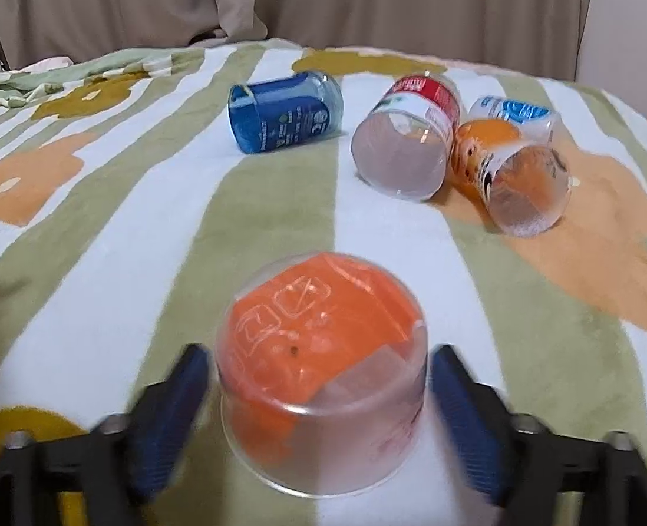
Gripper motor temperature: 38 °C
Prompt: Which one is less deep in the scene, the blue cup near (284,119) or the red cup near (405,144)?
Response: Checking the blue cup near (284,119) against the red cup near (405,144), the one with less depth is the red cup.

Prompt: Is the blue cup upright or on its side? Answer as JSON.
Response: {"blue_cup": "on its side"}

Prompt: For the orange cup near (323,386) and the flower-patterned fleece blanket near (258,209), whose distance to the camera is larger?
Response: Given the orange cup near (323,386) and the flower-patterned fleece blanket near (258,209), the farther one from the lens is the flower-patterned fleece blanket.

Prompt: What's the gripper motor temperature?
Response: 38 °C

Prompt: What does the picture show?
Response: A gripper's open jaws sit either side of a clear cup with an orange patch, with more plastic cups lying behind it on a striped, flowered blanket.

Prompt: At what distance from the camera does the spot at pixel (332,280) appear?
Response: The depth of the spot at pixel (332,280) is 9.4 cm.

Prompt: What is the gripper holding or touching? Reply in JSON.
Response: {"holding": null, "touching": null, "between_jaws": "clear plastic cup with an orange patch"}

